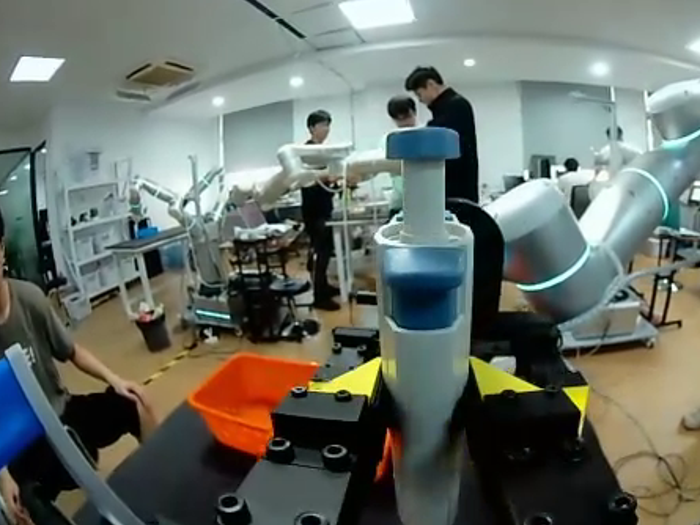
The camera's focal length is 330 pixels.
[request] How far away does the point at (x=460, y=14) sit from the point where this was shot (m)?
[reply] Roughly 2.374 m.
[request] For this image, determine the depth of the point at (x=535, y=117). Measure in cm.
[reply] Roughly 429.8 cm.
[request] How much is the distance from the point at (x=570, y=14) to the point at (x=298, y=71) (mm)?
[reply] Roughly 3246 mm.
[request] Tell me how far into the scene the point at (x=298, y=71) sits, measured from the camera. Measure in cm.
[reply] Roughly 375.7 cm.
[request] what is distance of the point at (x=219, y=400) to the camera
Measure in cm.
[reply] Roughly 47.9 cm.
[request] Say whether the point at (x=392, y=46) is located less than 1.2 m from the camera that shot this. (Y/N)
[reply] N.
